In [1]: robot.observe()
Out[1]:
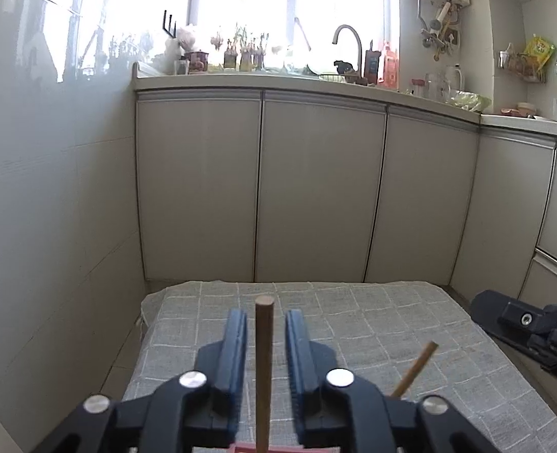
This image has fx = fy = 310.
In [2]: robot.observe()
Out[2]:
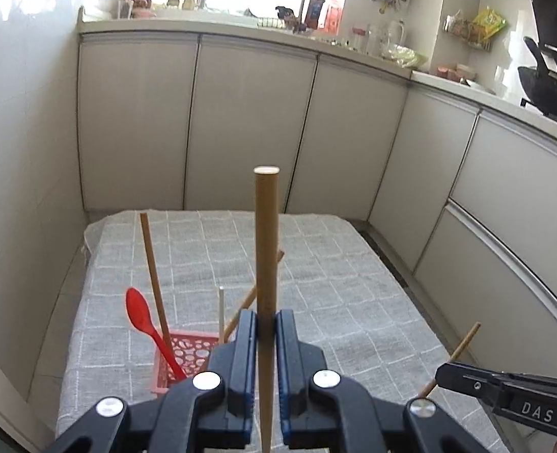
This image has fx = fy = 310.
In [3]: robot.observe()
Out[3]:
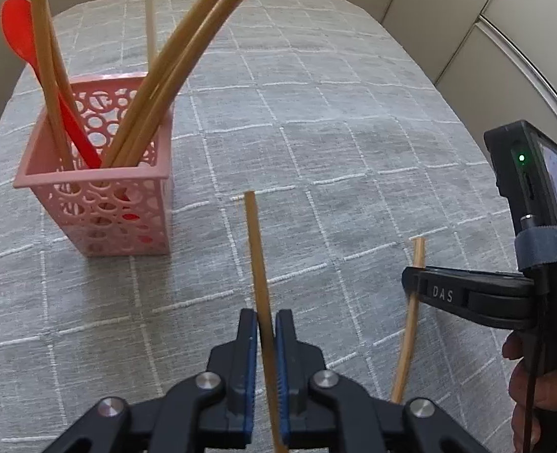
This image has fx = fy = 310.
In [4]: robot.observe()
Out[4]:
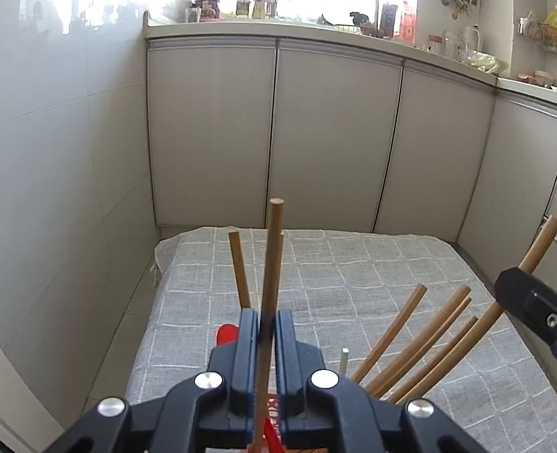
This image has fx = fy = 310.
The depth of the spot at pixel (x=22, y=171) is 338 mm.
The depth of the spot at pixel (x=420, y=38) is 1264 mm.
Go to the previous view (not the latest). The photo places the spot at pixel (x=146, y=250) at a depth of 191 mm.
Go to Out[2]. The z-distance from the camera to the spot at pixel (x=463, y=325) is 836 mm.
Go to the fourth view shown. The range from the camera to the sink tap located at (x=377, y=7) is 1088 mm.
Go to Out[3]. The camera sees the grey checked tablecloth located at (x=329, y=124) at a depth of 294 mm.
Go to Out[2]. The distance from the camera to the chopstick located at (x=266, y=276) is 106 mm.
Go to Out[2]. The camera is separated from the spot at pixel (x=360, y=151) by 1164 mm.
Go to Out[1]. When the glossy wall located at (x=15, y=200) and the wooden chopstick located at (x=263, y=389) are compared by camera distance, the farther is the glossy wall.
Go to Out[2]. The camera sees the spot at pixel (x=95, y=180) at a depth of 886 mm.
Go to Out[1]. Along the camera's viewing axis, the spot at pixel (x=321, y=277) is 1023 mm out.
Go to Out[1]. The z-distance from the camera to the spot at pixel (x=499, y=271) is 859 mm.
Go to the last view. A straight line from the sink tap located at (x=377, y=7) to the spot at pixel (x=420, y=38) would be 332 mm long.
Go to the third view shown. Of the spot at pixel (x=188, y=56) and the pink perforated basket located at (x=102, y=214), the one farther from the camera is the pink perforated basket located at (x=102, y=214).
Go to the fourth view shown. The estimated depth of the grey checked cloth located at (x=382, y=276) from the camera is 513 mm.
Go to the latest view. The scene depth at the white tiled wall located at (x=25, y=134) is 332 mm.
